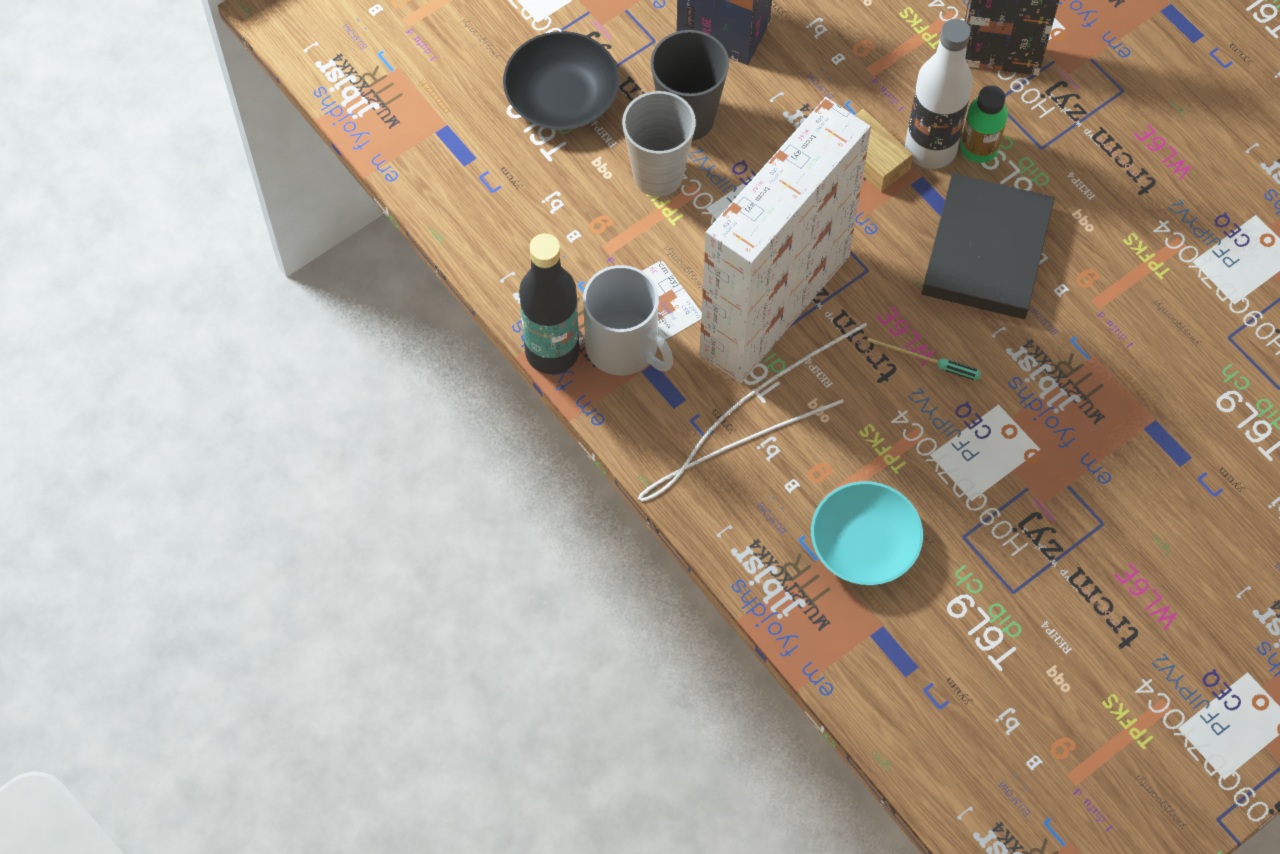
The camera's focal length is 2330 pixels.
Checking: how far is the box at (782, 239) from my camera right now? 2.34 metres.
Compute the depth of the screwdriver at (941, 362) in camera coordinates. 2.55 metres.
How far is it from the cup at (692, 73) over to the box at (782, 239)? 0.40 metres.
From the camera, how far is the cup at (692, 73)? 2.66 metres.
